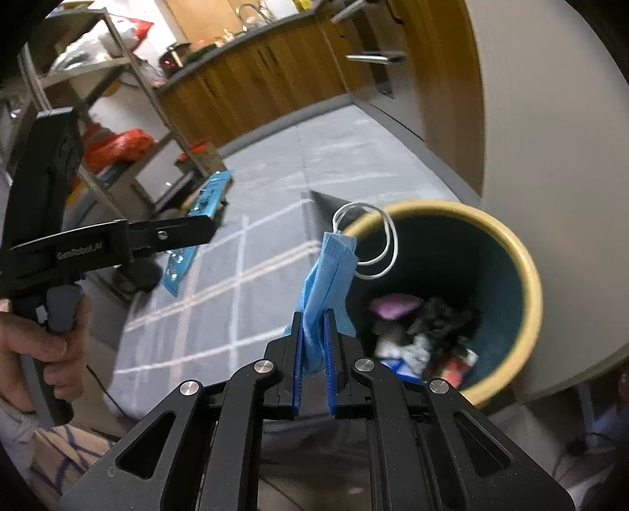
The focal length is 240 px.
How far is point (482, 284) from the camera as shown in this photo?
0.952ft

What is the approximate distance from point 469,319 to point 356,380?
273 millimetres

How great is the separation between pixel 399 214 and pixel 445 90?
1.277 ft

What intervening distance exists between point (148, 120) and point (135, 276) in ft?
4.295

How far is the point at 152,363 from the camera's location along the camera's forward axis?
13.33 inches

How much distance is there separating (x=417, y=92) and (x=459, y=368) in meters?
0.695

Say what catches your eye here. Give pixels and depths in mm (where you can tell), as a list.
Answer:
- yellow-rimmed bin (527, 271)
- crumpled blue face mask (322, 281): 119 mm

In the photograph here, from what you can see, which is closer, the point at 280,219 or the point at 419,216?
the point at 419,216

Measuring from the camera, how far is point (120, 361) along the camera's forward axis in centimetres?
37.4

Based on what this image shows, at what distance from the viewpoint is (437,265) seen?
340 millimetres

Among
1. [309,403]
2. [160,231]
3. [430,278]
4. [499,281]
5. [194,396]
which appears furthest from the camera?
[430,278]

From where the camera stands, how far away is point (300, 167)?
1.078 meters

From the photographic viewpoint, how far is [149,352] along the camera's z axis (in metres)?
0.359

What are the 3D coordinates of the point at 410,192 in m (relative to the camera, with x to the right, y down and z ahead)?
(0.305, -0.215, 0.708)

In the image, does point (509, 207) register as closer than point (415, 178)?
Yes

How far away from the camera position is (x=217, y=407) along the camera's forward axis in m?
0.065

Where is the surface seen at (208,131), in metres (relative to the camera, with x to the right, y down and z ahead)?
(-0.792, -0.947, 1.485)

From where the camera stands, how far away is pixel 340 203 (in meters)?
0.497
